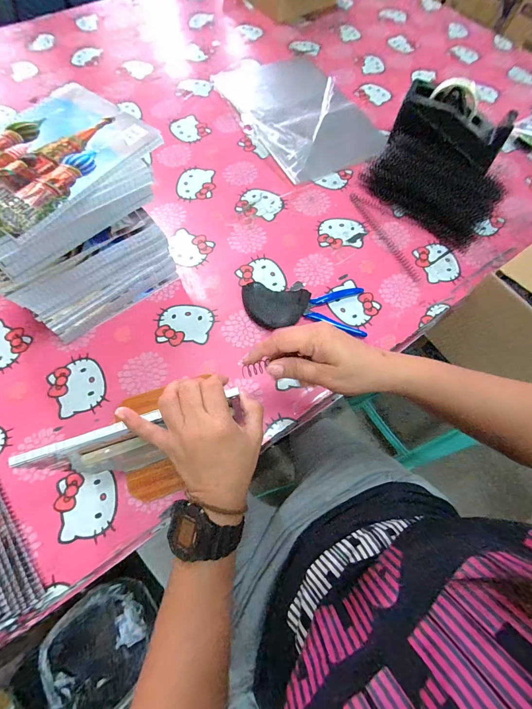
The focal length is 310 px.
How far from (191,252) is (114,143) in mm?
199

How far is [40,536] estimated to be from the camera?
0.371m

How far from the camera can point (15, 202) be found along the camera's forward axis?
312 millimetres

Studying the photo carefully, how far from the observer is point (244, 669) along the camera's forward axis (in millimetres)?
362

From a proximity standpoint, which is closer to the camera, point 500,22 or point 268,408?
point 268,408

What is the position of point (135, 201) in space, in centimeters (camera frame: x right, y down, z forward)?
(-16.9, -19.9, 40.8)

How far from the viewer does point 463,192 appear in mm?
576

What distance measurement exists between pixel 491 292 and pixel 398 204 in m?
0.227

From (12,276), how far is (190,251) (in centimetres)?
25.4

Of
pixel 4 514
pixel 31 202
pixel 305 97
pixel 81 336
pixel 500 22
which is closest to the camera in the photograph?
pixel 31 202

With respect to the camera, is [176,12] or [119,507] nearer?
[119,507]

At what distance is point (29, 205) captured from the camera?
311 mm

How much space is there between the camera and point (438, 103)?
1.827 ft

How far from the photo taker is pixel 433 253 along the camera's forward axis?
0.549 m

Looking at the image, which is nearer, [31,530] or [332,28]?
[31,530]

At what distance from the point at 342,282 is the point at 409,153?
0.277 metres

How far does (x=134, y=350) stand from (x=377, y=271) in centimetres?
41.5

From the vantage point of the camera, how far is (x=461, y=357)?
0.577 metres

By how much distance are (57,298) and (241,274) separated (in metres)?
0.266

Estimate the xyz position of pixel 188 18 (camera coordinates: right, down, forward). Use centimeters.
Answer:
(-21.0, -90.9, 84.7)

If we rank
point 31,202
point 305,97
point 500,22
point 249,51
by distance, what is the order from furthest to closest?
point 500,22
point 249,51
point 305,97
point 31,202

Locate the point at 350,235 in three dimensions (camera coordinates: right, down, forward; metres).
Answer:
(0.151, -0.213, 0.560)

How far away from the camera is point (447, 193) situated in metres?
0.568
